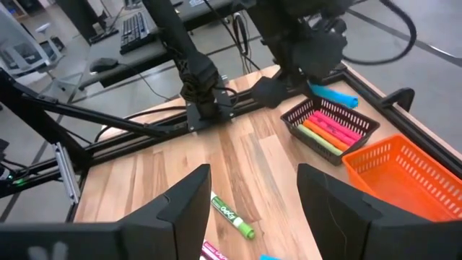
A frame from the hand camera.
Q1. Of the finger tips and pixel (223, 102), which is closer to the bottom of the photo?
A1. The finger tips are closer to the bottom edge than pixel (223, 102).

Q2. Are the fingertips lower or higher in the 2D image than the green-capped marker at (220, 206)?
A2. The fingertips are higher in the 2D image.

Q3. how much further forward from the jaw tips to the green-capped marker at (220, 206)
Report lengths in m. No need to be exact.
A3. Roughly 0.26 metres ahead of the tips.

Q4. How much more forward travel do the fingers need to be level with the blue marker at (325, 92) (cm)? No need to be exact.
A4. Something like 30 centimetres.

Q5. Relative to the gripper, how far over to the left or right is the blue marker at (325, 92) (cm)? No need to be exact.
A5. 15 centimetres to the right to line up with the blue marker at (325, 92).

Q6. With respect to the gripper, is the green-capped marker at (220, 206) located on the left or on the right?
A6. I'd say left.

